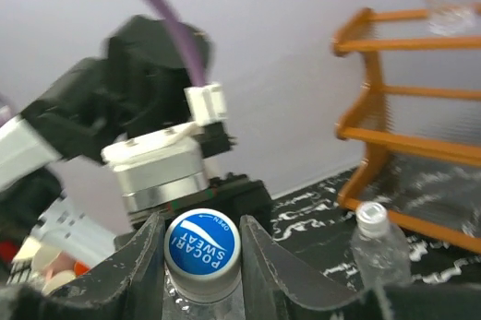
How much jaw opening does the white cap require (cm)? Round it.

3 centimeters

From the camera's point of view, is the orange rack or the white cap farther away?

the orange rack

